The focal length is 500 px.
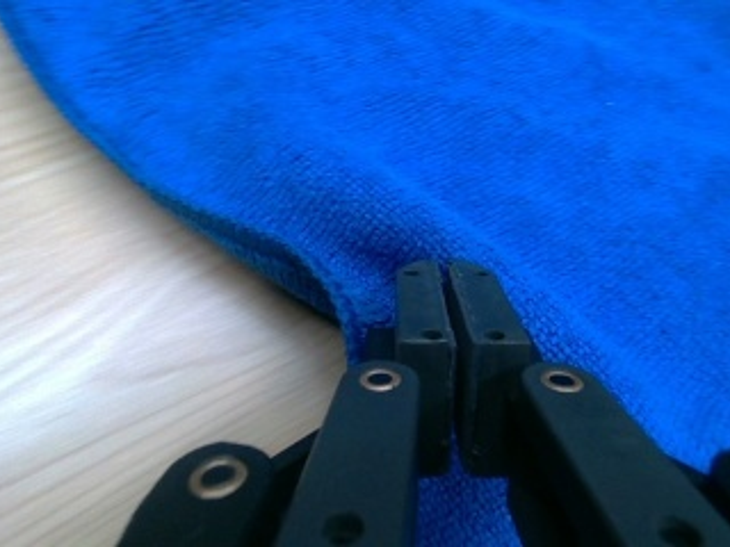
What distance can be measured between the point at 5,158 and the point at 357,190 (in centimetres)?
10.0

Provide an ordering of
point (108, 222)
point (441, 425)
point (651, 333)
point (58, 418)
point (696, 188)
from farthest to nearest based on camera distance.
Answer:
point (696, 188) → point (651, 333) → point (108, 222) → point (58, 418) → point (441, 425)

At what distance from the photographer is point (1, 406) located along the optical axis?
0.385 ft

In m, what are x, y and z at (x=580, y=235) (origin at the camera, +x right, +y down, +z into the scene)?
(0.078, -0.014, 0.174)

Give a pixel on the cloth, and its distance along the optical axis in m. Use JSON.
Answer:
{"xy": [594, 172], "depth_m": 0.187}

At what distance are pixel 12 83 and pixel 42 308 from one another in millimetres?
74

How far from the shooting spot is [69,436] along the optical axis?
117mm

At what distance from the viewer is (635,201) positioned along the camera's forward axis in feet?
0.606

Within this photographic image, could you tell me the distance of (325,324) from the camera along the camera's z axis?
128 millimetres

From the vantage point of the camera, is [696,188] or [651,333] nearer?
[651,333]

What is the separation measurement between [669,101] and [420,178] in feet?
0.431

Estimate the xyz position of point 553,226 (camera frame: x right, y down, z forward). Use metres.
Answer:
(0.067, -0.017, 0.173)

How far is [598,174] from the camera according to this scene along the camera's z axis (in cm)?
18.7

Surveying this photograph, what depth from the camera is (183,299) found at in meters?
0.136

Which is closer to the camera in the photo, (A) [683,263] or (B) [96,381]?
(B) [96,381]

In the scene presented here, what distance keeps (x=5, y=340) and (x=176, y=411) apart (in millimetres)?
44

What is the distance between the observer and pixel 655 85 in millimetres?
214

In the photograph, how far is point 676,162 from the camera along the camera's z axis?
19.7 centimetres
